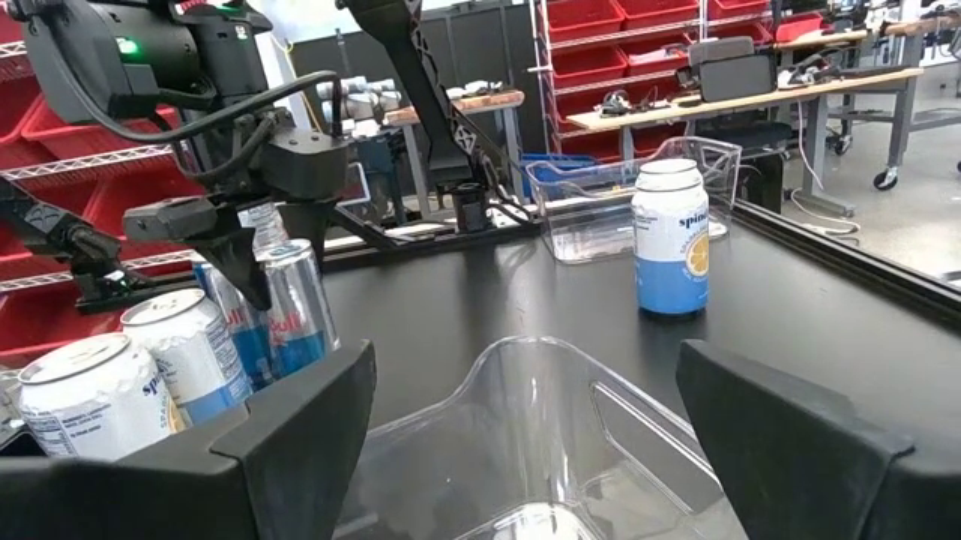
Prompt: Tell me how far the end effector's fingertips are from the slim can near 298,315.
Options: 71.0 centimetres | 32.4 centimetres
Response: 32.4 centimetres

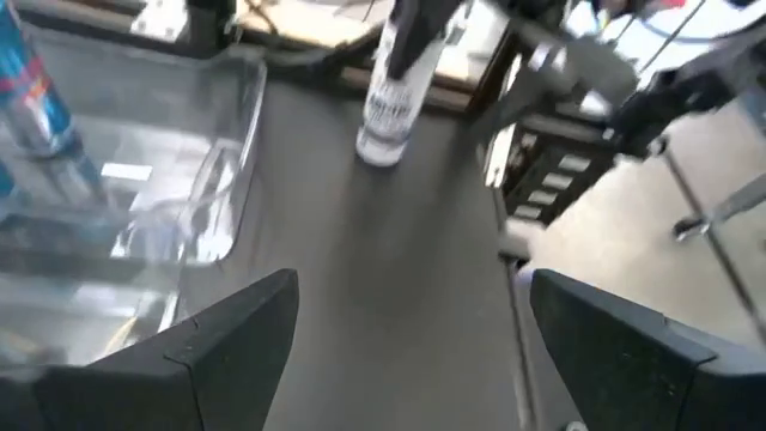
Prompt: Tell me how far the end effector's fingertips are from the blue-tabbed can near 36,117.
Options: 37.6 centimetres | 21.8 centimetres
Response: 37.6 centimetres

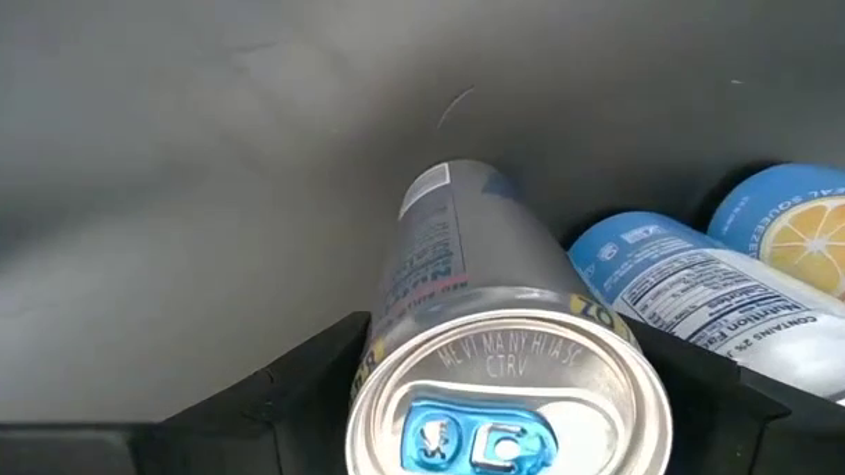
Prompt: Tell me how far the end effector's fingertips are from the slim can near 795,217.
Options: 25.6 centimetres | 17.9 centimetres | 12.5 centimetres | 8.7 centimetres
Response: 12.5 centimetres

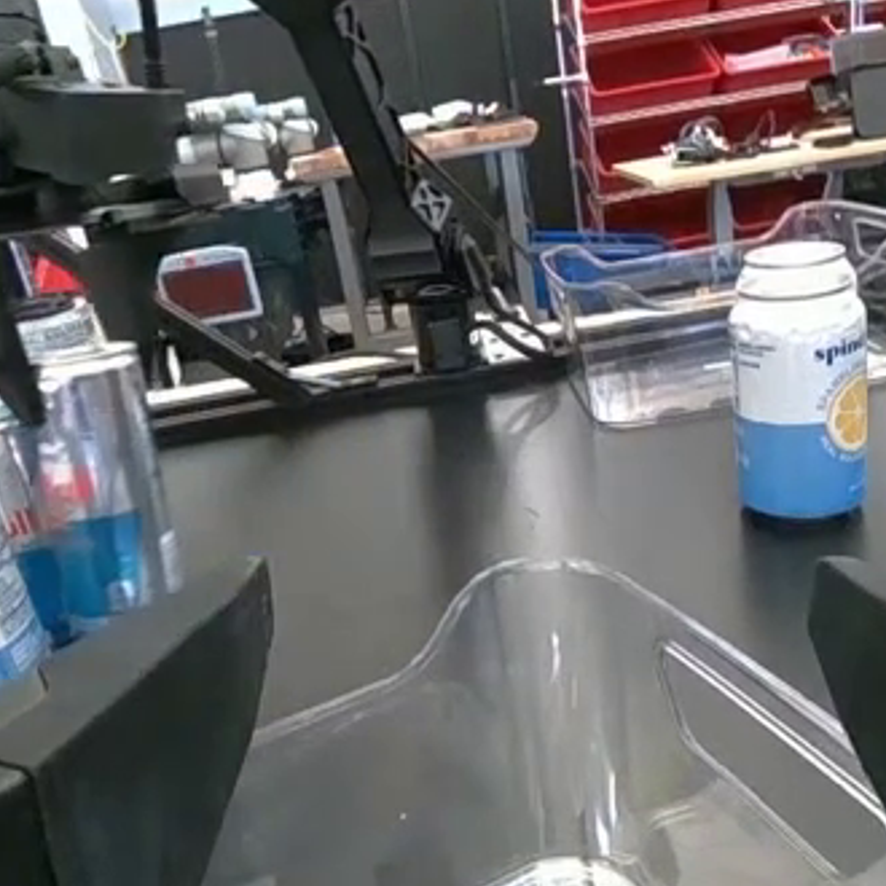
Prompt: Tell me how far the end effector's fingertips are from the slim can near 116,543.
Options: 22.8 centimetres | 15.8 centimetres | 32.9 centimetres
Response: 32.9 centimetres

